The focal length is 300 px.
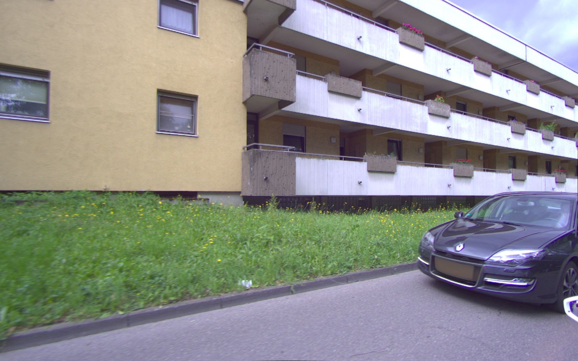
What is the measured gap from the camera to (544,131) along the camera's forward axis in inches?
787

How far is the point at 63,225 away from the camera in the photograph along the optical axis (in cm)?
507

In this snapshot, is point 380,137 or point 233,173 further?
point 380,137

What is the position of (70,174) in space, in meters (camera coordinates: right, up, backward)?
(-5.12, 0.19, -6.87)

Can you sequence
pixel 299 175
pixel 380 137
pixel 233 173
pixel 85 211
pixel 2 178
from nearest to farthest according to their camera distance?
pixel 85 211 → pixel 2 178 → pixel 233 173 → pixel 299 175 → pixel 380 137

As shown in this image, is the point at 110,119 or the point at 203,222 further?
the point at 110,119

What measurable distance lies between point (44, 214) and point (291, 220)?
479 cm

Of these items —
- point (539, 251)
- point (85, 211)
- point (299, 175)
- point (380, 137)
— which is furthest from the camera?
point (380, 137)

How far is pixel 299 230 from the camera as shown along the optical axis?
19.8ft

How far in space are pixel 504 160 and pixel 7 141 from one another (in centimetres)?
2507

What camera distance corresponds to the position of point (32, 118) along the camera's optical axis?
6.52 metres

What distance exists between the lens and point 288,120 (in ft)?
38.2

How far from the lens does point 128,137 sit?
747 centimetres

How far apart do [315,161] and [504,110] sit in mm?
17487

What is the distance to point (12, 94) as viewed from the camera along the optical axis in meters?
6.60

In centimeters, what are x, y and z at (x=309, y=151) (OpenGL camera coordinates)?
(77, 122, -1219)

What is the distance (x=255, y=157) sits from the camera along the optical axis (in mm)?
8274

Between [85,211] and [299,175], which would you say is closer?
[85,211]

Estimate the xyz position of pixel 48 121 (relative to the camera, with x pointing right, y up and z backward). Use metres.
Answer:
(-5.46, 1.32, -6.65)

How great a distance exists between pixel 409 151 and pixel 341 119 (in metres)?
4.99

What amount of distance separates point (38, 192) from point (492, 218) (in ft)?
28.9

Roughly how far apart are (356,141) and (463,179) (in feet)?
19.7

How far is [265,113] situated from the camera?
34.9 ft
